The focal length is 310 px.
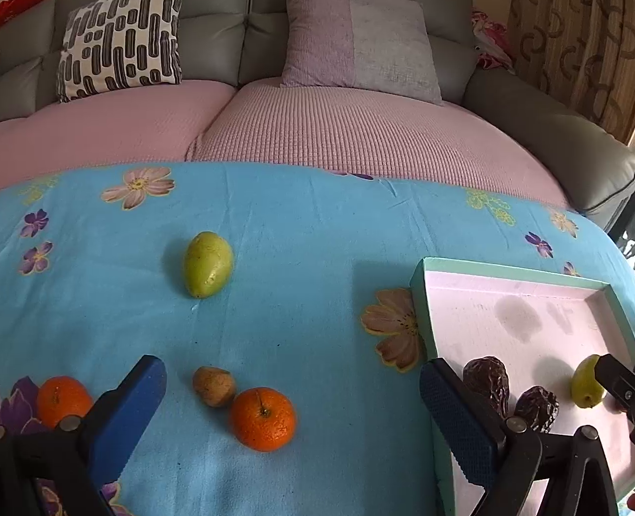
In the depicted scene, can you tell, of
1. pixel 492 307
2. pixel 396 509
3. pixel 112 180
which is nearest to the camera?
pixel 396 509

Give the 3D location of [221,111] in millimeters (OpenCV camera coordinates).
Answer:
(-208, -330, 603)

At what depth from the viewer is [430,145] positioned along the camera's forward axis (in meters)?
0.447

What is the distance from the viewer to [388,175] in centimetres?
38.8

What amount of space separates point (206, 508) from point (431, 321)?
6.64 inches

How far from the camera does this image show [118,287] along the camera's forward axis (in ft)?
0.648

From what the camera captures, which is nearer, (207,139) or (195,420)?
(195,420)

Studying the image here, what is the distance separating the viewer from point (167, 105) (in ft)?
1.647

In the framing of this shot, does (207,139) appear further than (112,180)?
Yes

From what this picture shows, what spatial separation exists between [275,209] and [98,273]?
0.557 ft

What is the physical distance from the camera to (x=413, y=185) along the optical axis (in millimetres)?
355

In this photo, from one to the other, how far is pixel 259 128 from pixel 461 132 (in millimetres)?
385

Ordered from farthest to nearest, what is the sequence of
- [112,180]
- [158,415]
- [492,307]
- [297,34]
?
[297,34] → [112,180] → [492,307] → [158,415]

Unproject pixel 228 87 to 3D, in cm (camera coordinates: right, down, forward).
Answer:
(-24.0, -48.4, 73.7)

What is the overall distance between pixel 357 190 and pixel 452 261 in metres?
0.142

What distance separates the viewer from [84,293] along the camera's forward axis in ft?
0.613

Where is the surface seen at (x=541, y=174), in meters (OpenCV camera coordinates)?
(0.459, -0.171, 0.482)

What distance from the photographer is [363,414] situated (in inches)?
6.39

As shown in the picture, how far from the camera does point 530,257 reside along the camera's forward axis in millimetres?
292

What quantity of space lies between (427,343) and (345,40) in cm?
68.2

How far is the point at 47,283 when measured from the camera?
183 mm

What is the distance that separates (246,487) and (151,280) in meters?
0.162

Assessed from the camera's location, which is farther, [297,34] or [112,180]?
[297,34]
